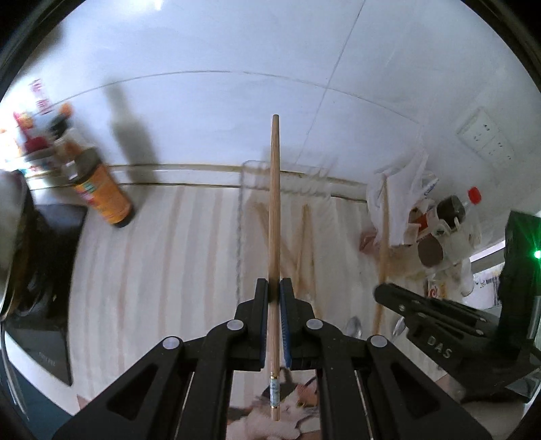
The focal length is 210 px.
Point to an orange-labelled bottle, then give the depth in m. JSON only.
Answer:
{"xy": [101, 190], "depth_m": 0.225}

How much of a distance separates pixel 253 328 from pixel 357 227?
14.99 inches

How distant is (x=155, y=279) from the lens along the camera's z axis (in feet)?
0.986

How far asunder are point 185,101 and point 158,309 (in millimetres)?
313

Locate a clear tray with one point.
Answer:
[250,203]

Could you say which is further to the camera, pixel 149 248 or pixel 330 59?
pixel 149 248

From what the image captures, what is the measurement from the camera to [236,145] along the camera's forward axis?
0.312 metres

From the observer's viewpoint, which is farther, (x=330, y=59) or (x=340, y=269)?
(x=340, y=269)

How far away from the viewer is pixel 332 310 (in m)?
0.332

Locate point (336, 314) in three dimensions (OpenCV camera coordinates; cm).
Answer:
(11.3, 14.7, 33.0)

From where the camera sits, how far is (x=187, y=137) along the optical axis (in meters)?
0.286

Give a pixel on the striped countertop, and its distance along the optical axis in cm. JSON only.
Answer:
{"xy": [152, 271], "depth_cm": 30.5}

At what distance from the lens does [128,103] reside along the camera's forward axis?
204mm

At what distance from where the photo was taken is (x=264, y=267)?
0.342 meters

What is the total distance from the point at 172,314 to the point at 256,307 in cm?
26.7

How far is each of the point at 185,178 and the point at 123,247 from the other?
177 millimetres

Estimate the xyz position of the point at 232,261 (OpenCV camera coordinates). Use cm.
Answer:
(-6.4, 5.2, 33.8)

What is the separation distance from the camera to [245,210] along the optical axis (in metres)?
0.377

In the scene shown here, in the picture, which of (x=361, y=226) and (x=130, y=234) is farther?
(x=361, y=226)

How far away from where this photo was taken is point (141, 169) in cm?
33.3
